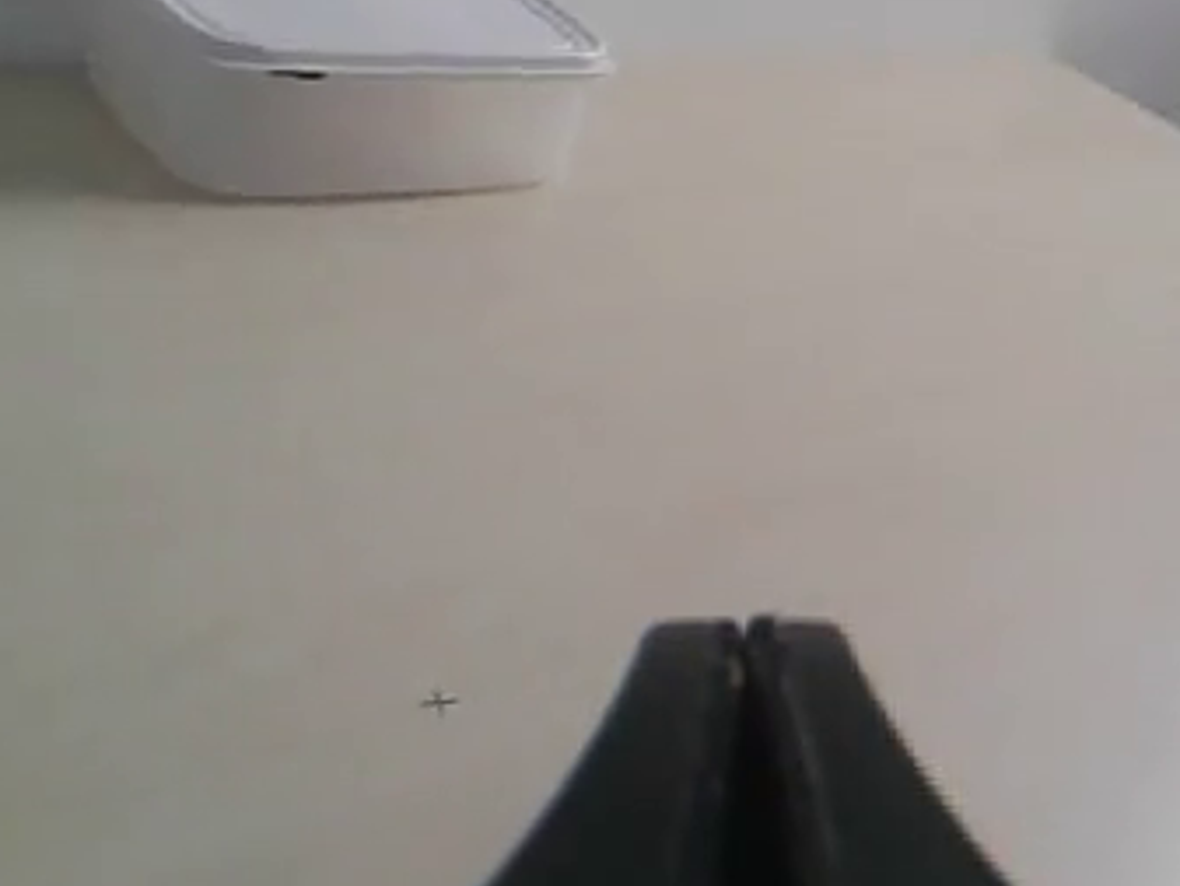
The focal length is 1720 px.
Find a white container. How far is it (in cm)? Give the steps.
Position in the image: (281, 64)
Opposite edges: (92, 55), (606, 73)
Size in the image = √((606 - 92)² + (73 - 55)²) = 514 px
Physical size ≈ 19.9 cm
Distance from the camera = focal length · physical size / size in the image = 1720 · 19.9 / 514 = 66.6 cm
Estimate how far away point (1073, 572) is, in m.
0.576
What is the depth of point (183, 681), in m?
0.414
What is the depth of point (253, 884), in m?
0.367
